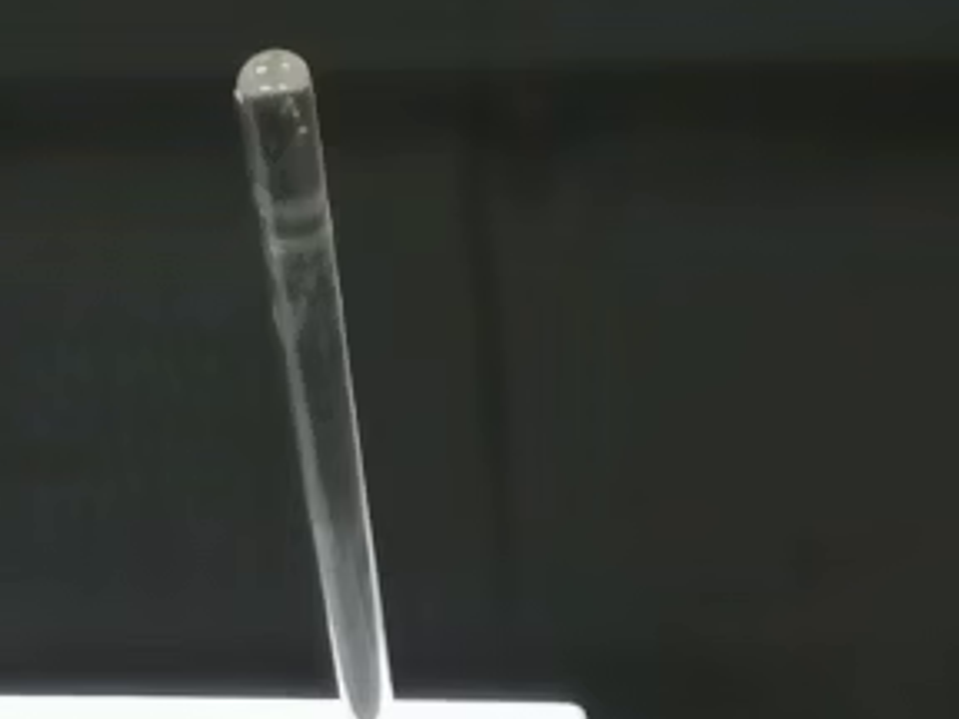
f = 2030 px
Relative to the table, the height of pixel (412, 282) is 0.0 cm.
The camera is 39.7 cm above the table.
